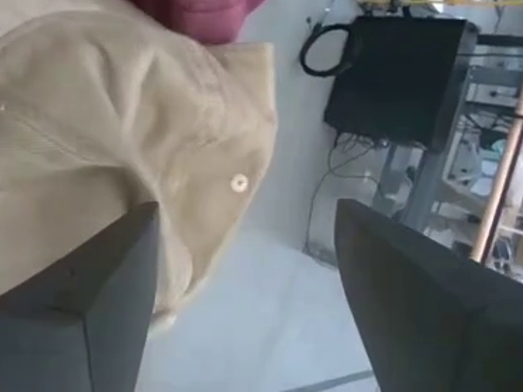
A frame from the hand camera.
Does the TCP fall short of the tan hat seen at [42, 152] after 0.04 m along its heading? No.
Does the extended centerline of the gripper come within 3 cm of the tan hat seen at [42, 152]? No.
